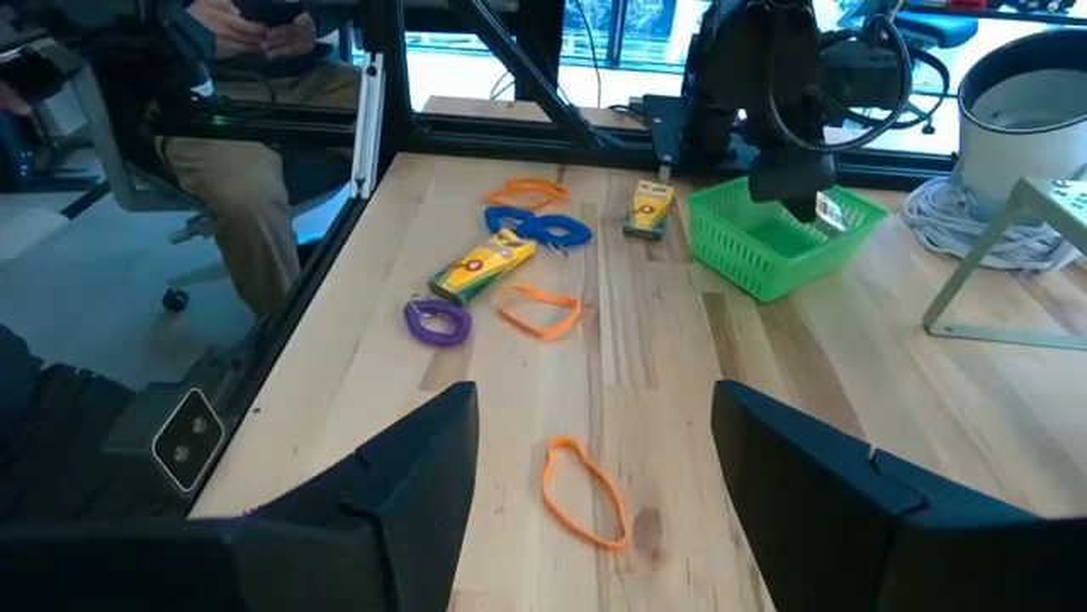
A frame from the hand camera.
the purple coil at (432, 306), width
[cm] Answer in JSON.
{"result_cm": 4.8}
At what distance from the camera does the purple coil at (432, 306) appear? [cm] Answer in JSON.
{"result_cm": 42.5}
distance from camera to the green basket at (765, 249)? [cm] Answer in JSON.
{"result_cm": 43.4}
